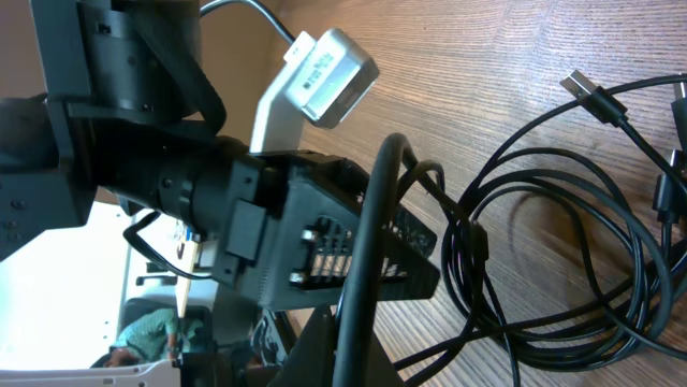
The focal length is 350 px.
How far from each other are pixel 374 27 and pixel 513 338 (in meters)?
0.364

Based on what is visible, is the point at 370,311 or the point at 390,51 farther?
the point at 390,51

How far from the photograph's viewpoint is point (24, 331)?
2344 mm

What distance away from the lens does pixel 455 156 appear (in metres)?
0.286

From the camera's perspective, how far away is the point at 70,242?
229.8 centimetres

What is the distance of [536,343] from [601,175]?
105 mm

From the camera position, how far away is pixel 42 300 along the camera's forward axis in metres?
2.333

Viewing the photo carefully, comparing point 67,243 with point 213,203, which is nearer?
point 213,203

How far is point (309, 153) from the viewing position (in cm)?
20.7

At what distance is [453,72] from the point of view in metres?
0.300

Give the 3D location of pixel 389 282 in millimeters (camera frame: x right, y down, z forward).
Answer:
(22, 41, 159)

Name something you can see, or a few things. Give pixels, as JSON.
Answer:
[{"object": "cable", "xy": [365, 247]}, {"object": "plug", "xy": [590, 91]}]

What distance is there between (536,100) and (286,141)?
6.72 inches

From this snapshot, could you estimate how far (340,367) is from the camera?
0.062 m

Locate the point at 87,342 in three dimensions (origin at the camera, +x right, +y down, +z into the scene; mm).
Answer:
(-1861, 1102, 2539)

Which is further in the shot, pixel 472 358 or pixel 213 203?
pixel 472 358

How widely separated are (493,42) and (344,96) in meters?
0.168

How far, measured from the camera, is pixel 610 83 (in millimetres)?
196
